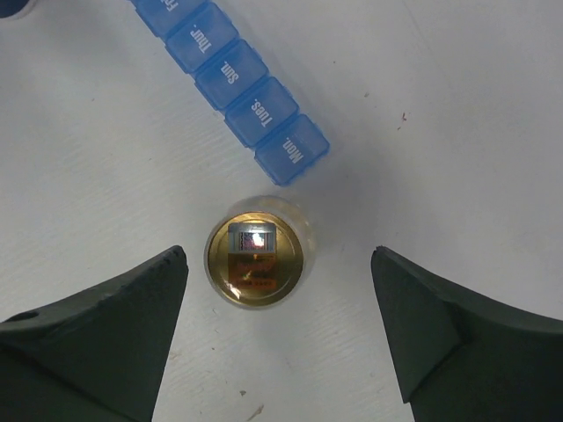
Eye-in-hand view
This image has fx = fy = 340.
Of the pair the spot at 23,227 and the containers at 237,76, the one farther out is the spot at 23,227.
